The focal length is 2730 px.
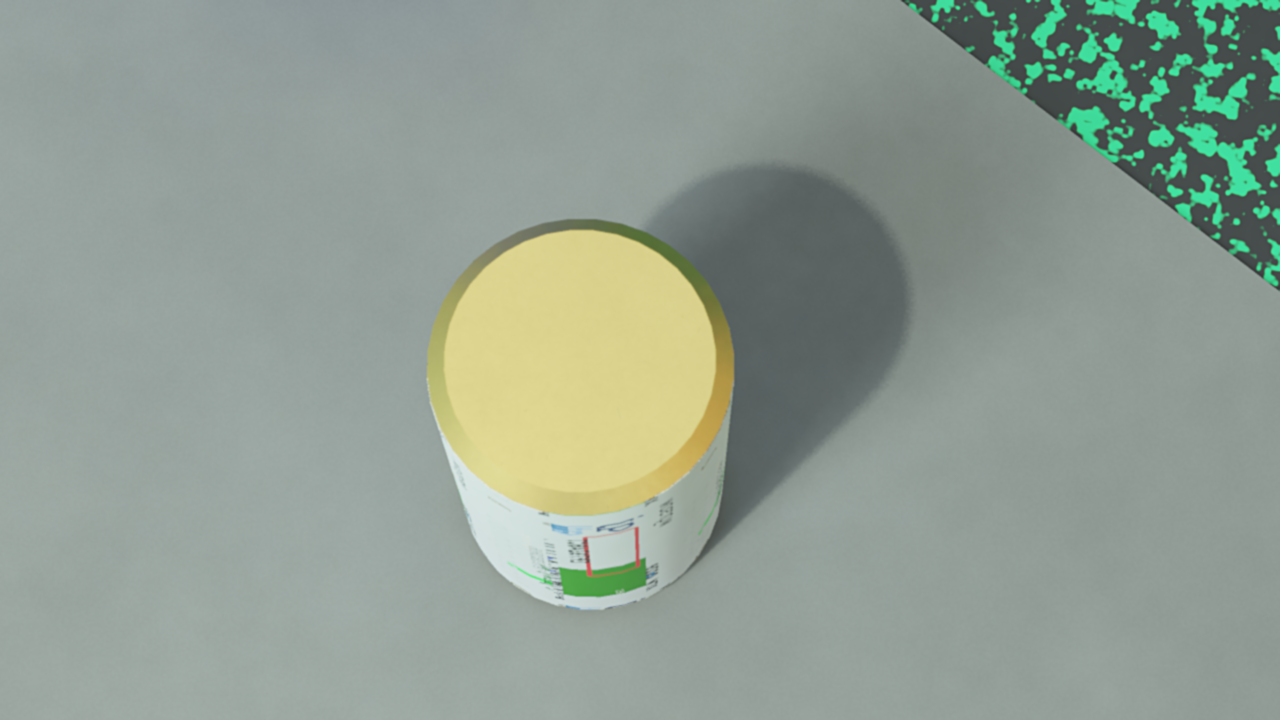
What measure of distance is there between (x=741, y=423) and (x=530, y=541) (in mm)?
105

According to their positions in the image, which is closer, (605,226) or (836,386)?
(605,226)

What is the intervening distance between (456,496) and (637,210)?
9.0cm

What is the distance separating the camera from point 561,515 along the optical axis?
0.578 metres

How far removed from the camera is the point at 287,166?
2.371ft

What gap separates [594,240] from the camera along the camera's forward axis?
23.17 inches

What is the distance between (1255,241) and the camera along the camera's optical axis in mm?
717

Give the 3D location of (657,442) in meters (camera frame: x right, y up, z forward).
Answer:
(0.004, -0.017, 0.577)

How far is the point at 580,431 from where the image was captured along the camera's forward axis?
577 mm

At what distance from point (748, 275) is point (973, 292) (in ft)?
0.193

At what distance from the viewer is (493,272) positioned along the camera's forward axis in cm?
58.7

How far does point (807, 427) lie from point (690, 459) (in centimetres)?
12.9

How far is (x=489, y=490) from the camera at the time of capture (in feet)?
1.909

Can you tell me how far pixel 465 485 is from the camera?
0.609 metres

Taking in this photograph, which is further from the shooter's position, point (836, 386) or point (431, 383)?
point (836, 386)

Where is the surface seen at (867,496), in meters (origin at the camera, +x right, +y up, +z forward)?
(0.058, -0.035, 0.698)
